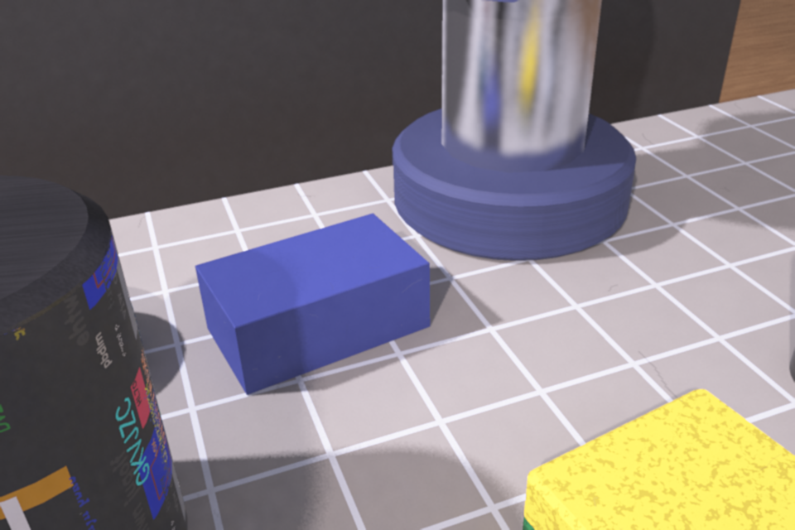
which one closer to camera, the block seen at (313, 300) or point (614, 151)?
the block seen at (313, 300)
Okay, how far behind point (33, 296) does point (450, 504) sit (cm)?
8.9 centimetres
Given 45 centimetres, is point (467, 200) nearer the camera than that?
yes
